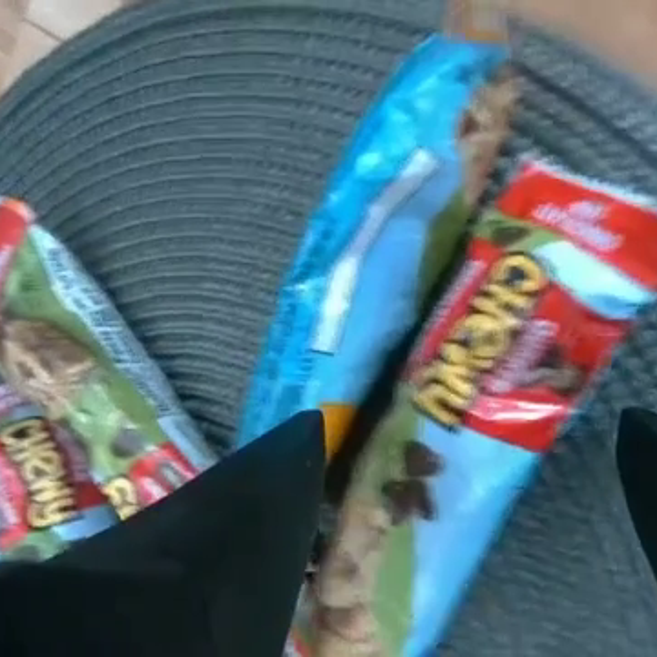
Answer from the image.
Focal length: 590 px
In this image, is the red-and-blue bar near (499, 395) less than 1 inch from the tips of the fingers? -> yes
